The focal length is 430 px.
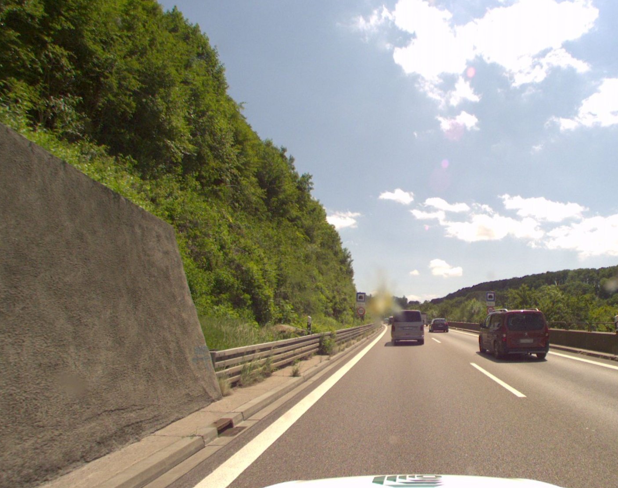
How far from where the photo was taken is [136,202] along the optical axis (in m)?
7.39

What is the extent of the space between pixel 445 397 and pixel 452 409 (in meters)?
1.13

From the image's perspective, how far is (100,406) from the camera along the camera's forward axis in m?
4.97

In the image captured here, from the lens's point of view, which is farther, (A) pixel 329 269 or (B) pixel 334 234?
(B) pixel 334 234

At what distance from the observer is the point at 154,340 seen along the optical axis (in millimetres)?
6432

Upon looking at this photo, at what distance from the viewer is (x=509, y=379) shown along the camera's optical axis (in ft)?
30.1

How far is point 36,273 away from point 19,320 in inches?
23.0

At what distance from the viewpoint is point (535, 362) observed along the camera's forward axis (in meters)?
12.2

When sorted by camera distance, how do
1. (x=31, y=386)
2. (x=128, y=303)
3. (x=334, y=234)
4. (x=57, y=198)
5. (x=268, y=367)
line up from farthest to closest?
(x=334, y=234) > (x=268, y=367) > (x=128, y=303) > (x=57, y=198) > (x=31, y=386)

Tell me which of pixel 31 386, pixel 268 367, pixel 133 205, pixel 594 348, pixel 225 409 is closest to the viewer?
pixel 31 386

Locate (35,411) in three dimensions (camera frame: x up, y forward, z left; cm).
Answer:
(-152, 425, 238)

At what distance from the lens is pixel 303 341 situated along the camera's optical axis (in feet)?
46.3

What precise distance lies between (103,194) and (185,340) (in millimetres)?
2338

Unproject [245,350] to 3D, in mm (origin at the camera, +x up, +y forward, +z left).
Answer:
(-2222, 9191, 1254)

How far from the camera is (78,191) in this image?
6.10 metres

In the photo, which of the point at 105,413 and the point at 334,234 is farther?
the point at 334,234

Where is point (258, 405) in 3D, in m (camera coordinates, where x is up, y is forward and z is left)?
(-2.66, 7.14, 0.80)

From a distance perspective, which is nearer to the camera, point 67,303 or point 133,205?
point 67,303

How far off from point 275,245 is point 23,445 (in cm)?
2418

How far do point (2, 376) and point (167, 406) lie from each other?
7.56 feet

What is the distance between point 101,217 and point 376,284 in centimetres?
3296

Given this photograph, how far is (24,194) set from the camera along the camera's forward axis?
521cm

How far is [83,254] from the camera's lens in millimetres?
5725
